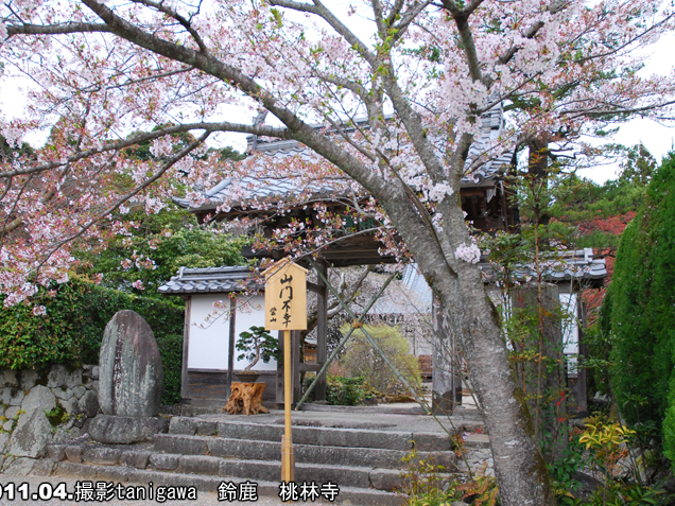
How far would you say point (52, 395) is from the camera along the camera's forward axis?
6.91 m

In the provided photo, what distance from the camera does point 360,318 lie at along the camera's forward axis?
22.1 ft

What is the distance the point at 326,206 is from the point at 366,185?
3.07m

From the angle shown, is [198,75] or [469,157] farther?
[469,157]

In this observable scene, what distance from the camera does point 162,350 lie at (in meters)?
8.36

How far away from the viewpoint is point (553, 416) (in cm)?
328

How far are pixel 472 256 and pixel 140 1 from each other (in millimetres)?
2308

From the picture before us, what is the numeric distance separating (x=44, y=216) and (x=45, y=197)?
10.4 feet

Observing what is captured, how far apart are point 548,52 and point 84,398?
719cm

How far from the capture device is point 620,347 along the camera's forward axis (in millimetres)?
3373

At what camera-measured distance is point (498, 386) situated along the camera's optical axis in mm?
2537

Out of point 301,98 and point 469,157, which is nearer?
point 301,98

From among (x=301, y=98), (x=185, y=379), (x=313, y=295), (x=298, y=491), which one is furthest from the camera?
(x=313, y=295)

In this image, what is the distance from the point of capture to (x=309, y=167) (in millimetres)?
5620

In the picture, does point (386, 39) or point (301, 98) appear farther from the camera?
point (301, 98)

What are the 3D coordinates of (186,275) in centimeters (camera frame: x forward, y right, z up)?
(836, -252, -37)

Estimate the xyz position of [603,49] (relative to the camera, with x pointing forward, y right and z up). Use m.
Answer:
(6.06, 3.29, 2.52)

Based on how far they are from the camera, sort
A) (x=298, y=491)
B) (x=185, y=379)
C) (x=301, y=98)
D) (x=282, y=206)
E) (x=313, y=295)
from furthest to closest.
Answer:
(x=313, y=295) > (x=185, y=379) > (x=282, y=206) > (x=298, y=491) > (x=301, y=98)

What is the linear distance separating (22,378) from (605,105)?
8098 millimetres

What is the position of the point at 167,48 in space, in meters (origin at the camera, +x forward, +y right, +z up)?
(2.81, -0.95, 1.15)

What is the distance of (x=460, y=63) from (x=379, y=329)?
9772 millimetres

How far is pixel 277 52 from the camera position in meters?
4.01

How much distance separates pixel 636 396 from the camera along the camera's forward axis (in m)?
3.11
